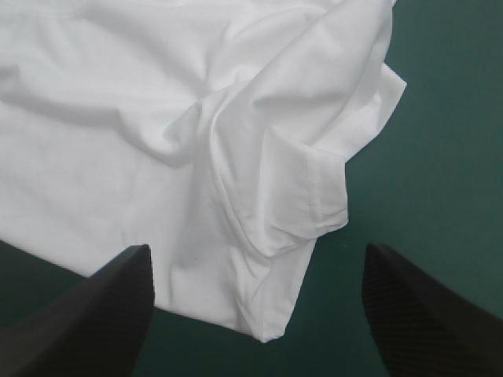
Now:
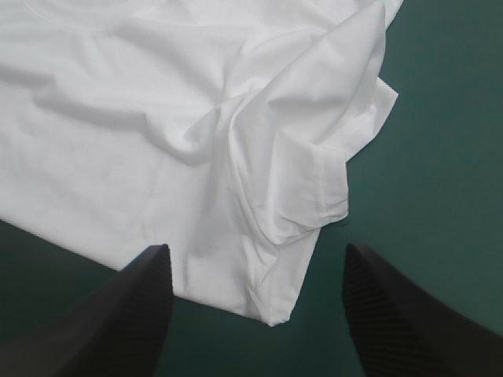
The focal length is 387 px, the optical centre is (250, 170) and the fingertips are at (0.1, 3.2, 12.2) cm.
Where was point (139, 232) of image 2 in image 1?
[119, 240]
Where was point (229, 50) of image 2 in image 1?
[211, 34]
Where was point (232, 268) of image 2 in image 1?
[220, 281]
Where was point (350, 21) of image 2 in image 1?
[349, 1]
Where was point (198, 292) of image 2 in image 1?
[184, 305]
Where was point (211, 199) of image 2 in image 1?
[194, 208]
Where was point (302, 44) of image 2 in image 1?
[296, 25]
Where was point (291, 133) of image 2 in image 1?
[282, 132]
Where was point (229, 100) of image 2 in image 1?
[211, 94]
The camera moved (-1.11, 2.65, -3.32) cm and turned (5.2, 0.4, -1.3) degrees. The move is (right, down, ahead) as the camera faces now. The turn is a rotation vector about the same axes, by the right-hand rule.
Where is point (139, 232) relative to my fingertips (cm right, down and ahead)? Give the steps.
In image 1: (119, 240)
Lens distortion: small
Without the rotation = (119, 240) rotated by (-5.2, -0.4, 1.3) degrees = (111, 274)
Disparity in y = 274 - 232 = 42 px
Pixels from centre = 274 - 170 = 104 px
Depth = (focal length * move down - pixels from centre * move ahead) / disparity = (387 * 2.65 - 104 * (-3.32)) / 42 = (1025.55 - (-345.28)) / 42 = 1370.83 / 42 = 32.6 cm
Right of the camera = (x - centre x) * depth / focal length = (139 - 250) * 32.6 / 387 = -9.4 cm
Down from the camera = (y - centre y) * depth / focal length = (232 - 170) * 32.6 / 387 = 5.2 cm
Offset = (right, down, depth) - fingertips = (-9.4, 5.2, 32.6) - (0.1, 3.2, 12.2) = (-9.5, 2.0, 20.4) cm
Between the fingers? no
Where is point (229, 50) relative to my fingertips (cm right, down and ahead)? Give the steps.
In image 1: (211, 34)
Lens distortion: small
Without the rotation = (211, 34) rotated by (-5.2, -0.4, 1.3) degrees = (212, 71)
Disparity in y = 71 - 50 = 21 px
Pixels from centre = 71 - 170 = -99 px
Depth = (focal length * move down - pixels from centre * move ahead) / disparity = (387 * 2.65 - (-99) * (-3.32)) / 21 = (1025.55 - 328.68) / 21 = 696.87 / 21 = 33.2 cm
Right of the camera = (x - centre x) * depth / focal length = (229 - 250) * 33.2 / 387 = -1.8 cm
Down from the camera = (y - centre y) * depth / focal length = (50 - 170) * 33.2 / 387 = -10.3 cm
Offset = (right, down, depth) - fingertips = (-1.8, -10.3, 33.2) - (0.1, 3.2, 12.2) = (-1.9, -13.5, 21.0) cm
Between the fingers? no
